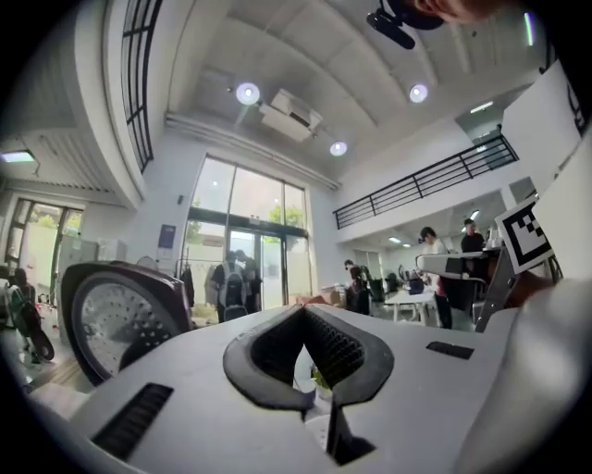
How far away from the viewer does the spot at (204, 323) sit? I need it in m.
roughly 2.01 m
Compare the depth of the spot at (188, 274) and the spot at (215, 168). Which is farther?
the spot at (215, 168)
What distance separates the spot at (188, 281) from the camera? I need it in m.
roughly 1.93 m
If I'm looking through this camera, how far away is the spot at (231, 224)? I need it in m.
roughly 3.25 m
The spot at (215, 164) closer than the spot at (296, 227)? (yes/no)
yes
